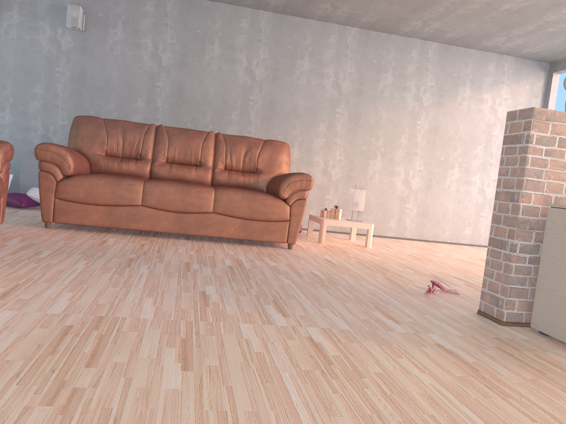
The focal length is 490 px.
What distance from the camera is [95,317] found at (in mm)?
1798

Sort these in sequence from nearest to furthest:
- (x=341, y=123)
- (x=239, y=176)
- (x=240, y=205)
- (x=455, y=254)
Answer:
1. (x=240, y=205)
2. (x=239, y=176)
3. (x=455, y=254)
4. (x=341, y=123)

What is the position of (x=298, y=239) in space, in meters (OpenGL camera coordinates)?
(0.15, -0.28, -4.88)

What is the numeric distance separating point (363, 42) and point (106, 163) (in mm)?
3364

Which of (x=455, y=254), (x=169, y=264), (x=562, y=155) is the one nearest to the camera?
(x=562, y=155)

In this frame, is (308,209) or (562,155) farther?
(308,209)

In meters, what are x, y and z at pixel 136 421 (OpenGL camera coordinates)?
(-0.33, -0.48, -1.11)

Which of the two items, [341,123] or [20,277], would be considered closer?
[20,277]

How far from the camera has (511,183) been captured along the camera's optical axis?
2.41m

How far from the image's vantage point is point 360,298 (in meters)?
2.60

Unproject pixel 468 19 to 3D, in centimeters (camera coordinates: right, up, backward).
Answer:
(195, 202, -513)

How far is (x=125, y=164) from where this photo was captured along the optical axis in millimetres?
4369

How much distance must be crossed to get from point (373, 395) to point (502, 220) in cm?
143

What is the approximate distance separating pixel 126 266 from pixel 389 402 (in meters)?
1.80

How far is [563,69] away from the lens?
612 cm

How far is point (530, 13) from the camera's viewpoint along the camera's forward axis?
15.7 ft

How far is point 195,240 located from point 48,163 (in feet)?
4.11

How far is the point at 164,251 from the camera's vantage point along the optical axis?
3.35 m

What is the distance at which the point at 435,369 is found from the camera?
1671 millimetres

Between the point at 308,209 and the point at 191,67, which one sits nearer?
the point at 191,67

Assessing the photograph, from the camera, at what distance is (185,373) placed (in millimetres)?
1401

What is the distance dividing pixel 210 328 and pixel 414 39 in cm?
523

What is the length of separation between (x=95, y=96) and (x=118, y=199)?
208 cm
